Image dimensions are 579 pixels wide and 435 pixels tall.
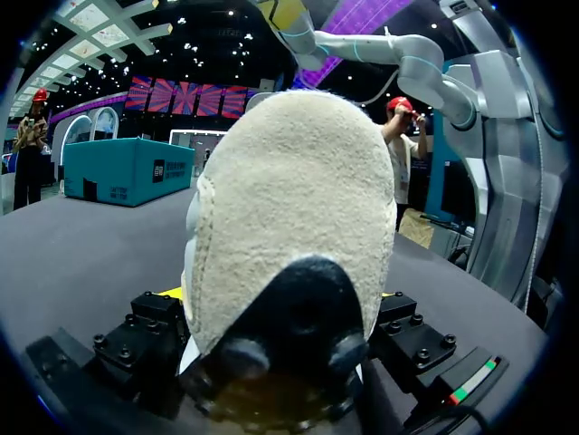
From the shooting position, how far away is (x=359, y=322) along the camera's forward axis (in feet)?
0.149

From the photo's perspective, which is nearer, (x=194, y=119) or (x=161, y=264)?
(x=161, y=264)

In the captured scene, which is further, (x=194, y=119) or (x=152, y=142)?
(x=194, y=119)

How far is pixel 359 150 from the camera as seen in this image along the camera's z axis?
50 mm

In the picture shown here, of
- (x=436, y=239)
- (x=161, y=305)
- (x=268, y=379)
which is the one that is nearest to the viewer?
(x=268, y=379)

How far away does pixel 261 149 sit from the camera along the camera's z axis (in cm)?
5.0

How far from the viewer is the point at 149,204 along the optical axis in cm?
34.1

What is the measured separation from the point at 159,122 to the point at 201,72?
1843 millimetres

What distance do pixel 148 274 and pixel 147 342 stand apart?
4.60 inches

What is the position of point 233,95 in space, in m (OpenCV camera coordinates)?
(-1.371, -3.389, 4.454)

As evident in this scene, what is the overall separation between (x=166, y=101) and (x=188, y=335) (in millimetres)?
5985

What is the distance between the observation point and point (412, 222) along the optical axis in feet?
5.885

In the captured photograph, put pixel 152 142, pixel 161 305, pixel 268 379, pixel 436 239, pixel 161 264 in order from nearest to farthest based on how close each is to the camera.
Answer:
pixel 268 379, pixel 161 305, pixel 161 264, pixel 152 142, pixel 436 239

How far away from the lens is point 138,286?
11.3cm

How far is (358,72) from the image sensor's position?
12.610ft

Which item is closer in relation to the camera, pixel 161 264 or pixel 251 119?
pixel 251 119

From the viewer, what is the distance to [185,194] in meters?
0.499

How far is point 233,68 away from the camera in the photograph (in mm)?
4179

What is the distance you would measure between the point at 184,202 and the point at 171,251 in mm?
258

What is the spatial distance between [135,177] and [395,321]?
0.430 m

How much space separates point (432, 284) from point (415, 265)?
5.8 centimetres

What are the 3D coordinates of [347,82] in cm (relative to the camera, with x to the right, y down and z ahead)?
(179.0, -372.3, 410.3)

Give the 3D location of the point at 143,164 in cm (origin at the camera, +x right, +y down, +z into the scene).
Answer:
(-29.2, -11.0, 31.2)
